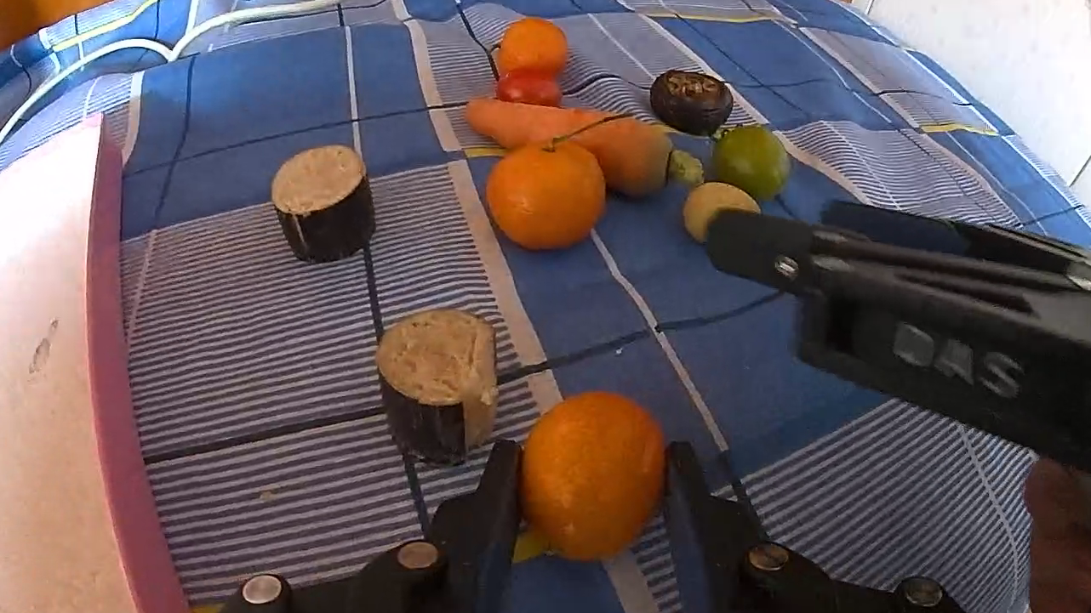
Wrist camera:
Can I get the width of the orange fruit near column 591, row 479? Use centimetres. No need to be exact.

3 cm

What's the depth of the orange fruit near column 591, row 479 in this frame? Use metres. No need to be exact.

0.10 m

